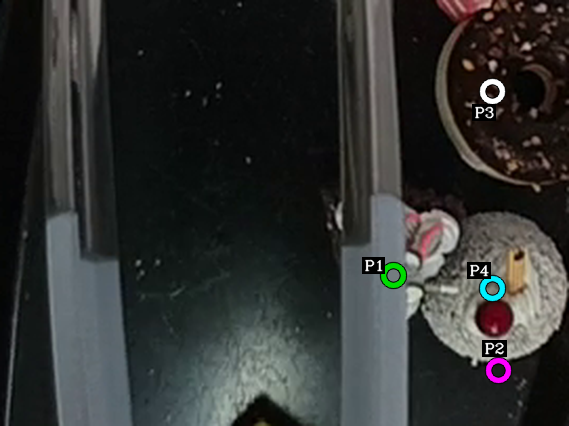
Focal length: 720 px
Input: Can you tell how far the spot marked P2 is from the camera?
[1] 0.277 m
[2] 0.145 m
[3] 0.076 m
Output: [1] 0.277 m
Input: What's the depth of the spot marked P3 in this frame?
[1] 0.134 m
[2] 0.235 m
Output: [2] 0.235 m
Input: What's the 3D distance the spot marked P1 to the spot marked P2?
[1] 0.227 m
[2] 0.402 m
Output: [1] 0.227 m
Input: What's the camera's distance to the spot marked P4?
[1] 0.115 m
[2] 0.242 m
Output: [2] 0.242 m
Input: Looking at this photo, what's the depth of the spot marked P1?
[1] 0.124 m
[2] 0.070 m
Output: [2] 0.070 m
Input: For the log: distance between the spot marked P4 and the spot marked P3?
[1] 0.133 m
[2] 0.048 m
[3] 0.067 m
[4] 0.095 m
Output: [3] 0.067 m
